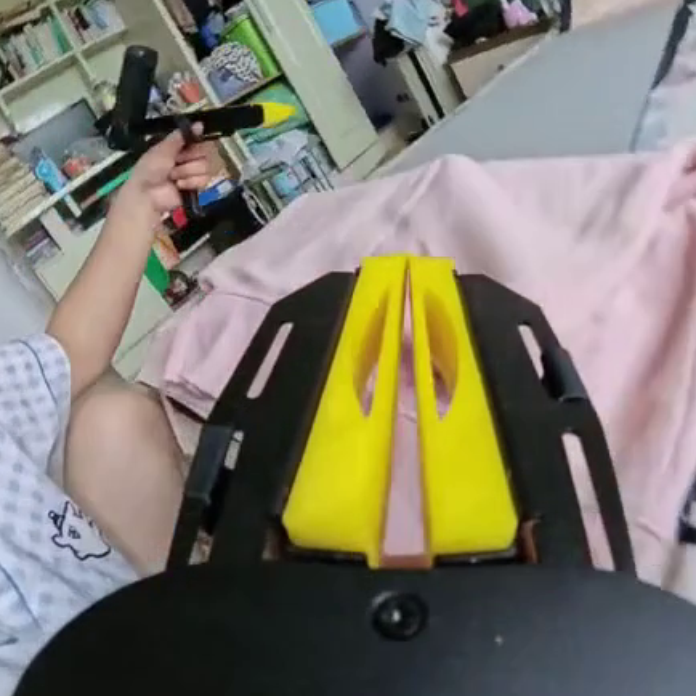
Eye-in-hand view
<question>Which is closer to where the photo was taken from, the surface at x=149, y=8 or the surface at x=307, y=7?
A) the surface at x=149, y=8 B) the surface at x=307, y=7</question>
<answer>A) the surface at x=149, y=8</answer>
<question>The surface at x=13, y=242 is how far from the camera?
A) 1.01 m B) 1.95 m</question>
<answer>B) 1.95 m</answer>
<question>Where along the depth axis is the surface at x=23, y=127, counting from the camera?
A) 1.18 m B) 2.05 m</question>
<answer>B) 2.05 m</answer>
<question>What depth would a depth sensor at the camera report for the surface at x=87, y=132?
A) 1.13 m B) 2.19 m C) 4.22 m</question>
<answer>B) 2.19 m</answer>
<question>What's the range from the camera to the surface at x=267, y=76?
A) 2.38 m B) 4.30 m</question>
<answer>A) 2.38 m</answer>
<question>Give the 3D distance separating the surface at x=13, y=242 and the surface at x=149, y=8.
A) 4.45 m B) 2.55 m C) 1.47 m D) 0.84 m</question>
<answer>C) 1.47 m</answer>
<question>What's the z-distance of the surface at x=13, y=217 from the camera?
A) 1.11 m B) 1.79 m C) 0.43 m D) 0.69 m</question>
<answer>B) 1.79 m</answer>
<question>Distance of the surface at x=307, y=7 relative to the surface at x=87, y=132?
A) 1.58 m B) 1.05 m</question>
<answer>A) 1.58 m</answer>
